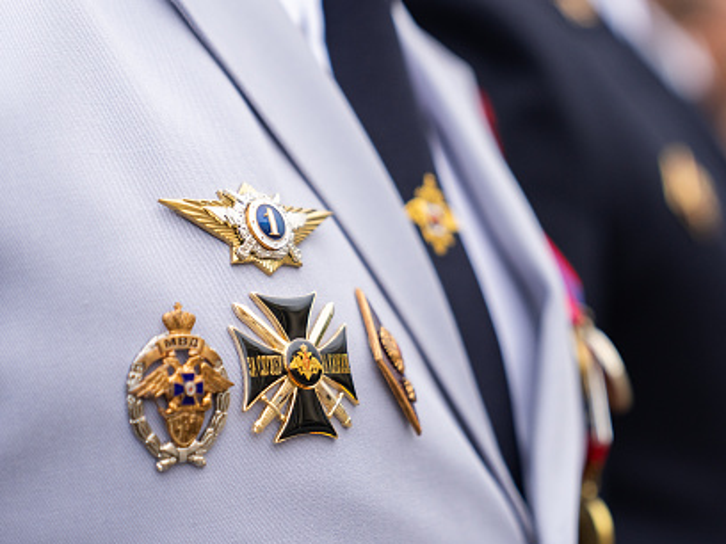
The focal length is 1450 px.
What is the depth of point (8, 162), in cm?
40.8
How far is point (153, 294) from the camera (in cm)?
41.0
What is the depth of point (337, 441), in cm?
43.8
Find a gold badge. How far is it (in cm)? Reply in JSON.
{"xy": [253, 226], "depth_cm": 43.2}
